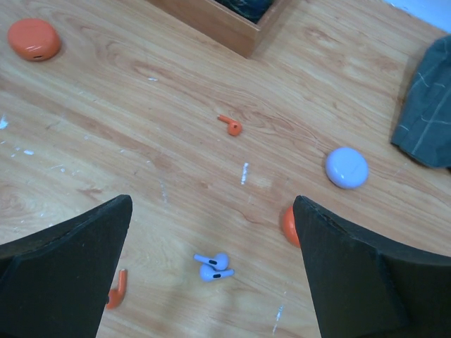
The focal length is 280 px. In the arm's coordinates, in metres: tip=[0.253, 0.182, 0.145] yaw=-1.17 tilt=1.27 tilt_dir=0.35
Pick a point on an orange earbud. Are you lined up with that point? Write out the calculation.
Orange earbud: pixel (234, 129)
Going straight down, the gripper lands at: (191, 239)
Gap right in the image ≈ 0.040 m
Gap up in the image ≈ 0.121 m
Image right, in the arm's axes = (cos(yaw), sin(yaw)) = (cos(-1.17), sin(-1.17)) = (0.390, -0.921)
Image up, in the arm's axes = (-sin(yaw), cos(yaw)) = (0.921, 0.390)
Move = gap right · image right + gap up · image up = 0.040 · (0.390, -0.921) + 0.121 · (0.921, 0.390) = (0.127, 0.010) m
New position = tip + move = (0.253, 0.182) + (0.127, 0.010) = (0.380, 0.192) m
Length of the move = √(0.127² + 0.010²) = 0.127 m
Lined up (within 0.02 m)? 0.127 ≥ 0.02, so no
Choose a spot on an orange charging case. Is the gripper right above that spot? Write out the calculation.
Orange charging case: pixel (33, 39)
Going straight down, the gripper lands at: (191, 239)
Gap right in the image ≈ -0.183 m
Gap up in the image ≈ 0.200 m
Image right, in the arm's axes = (cos(yaw), sin(yaw)) = (cos(-1.17), sin(-1.17)) = (0.390, -0.921)
Image up, in the arm's axes = (-sin(yaw), cos(yaw)) = (0.921, 0.390)
Move = gap right · image right + gap up · image up = -0.183 · (0.390, -0.921) + 0.200 · (0.921, 0.390) = (0.113, 0.247) m
New position = tip + move = (0.253, 0.182) + (0.113, 0.247) = (0.366, 0.429) m
Length of the move = √(0.113² + 0.247²) = 0.272 m
Lined up (within 0.02 m)? 0.272 ≥ 0.02, so no
